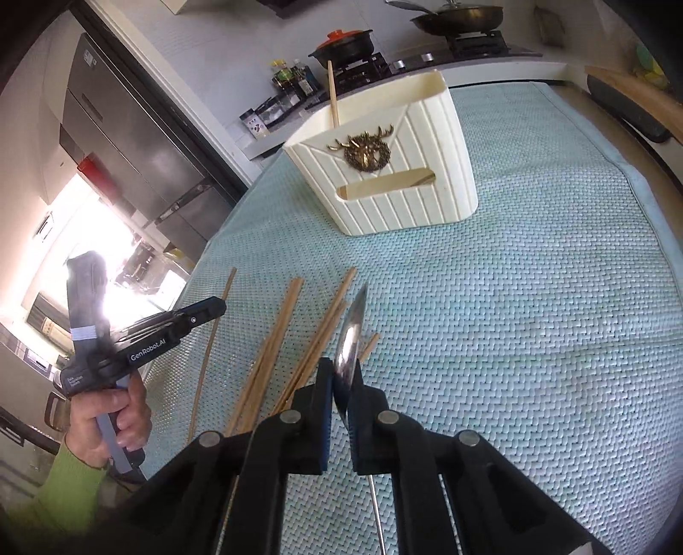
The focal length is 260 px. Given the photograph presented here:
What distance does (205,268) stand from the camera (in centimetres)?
47.1

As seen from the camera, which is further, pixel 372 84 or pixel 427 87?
pixel 372 84

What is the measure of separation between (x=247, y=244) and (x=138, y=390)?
11.87 inches

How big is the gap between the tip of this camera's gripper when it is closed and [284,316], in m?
0.16

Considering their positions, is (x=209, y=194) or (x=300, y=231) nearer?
(x=300, y=231)

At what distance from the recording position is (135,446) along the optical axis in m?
0.17

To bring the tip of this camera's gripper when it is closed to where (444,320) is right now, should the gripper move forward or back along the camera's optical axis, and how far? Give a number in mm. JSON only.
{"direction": "forward", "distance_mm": 57}

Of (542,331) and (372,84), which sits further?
(372,84)

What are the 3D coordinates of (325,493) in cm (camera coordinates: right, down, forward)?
(-0.9, 14.4, 15.1)

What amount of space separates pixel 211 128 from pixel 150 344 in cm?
82.7

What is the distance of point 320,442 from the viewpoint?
6.9cm

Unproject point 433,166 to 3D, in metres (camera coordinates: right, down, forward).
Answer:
(0.079, -0.105, 0.186)

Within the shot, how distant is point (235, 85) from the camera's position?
28.16 inches

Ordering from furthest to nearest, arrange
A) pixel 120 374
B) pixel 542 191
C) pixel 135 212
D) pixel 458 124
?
1. pixel 135 212
2. pixel 542 191
3. pixel 458 124
4. pixel 120 374

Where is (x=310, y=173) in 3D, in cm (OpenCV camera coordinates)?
(-2.6, -11.5, 22.9)

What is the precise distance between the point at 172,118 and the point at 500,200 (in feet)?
3.20

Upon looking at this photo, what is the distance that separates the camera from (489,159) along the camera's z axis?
25.7 centimetres

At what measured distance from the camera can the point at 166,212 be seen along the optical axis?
46.12 inches

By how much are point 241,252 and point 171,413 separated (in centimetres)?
28.5

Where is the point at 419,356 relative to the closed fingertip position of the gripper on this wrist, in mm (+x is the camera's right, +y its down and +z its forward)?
(59, 8, 53)

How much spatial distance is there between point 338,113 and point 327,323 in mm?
250

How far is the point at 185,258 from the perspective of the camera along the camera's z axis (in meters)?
1.67

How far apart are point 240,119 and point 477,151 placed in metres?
0.87

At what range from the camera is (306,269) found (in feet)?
1.01

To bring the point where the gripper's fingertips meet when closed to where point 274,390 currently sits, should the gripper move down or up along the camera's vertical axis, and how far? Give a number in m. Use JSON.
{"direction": "down", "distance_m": 0.052}

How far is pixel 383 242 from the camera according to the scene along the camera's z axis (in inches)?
10.54

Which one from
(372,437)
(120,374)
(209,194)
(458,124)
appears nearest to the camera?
(372,437)
